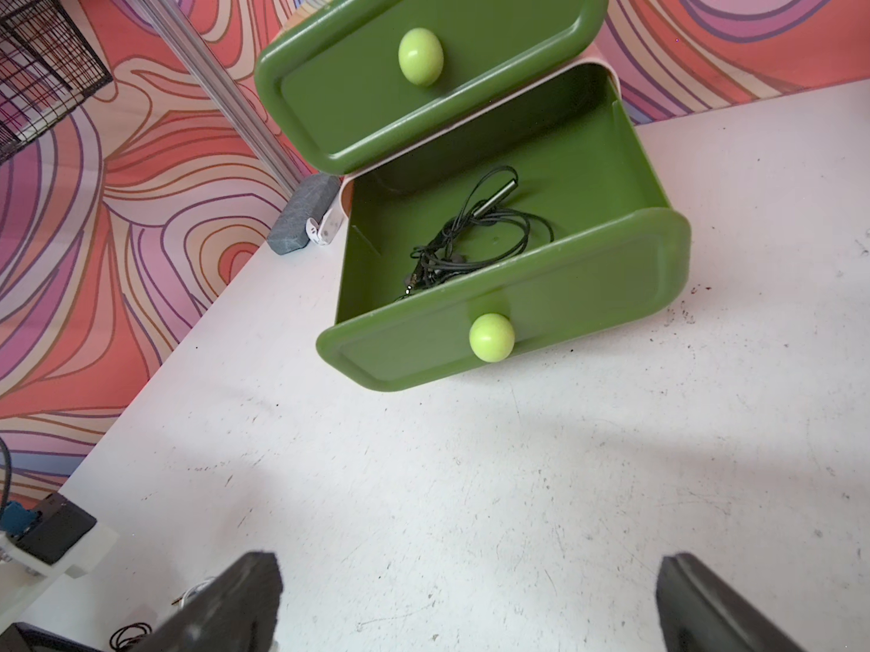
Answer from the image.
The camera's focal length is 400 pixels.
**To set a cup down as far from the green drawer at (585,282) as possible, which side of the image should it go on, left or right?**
Left

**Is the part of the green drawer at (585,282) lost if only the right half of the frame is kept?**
No

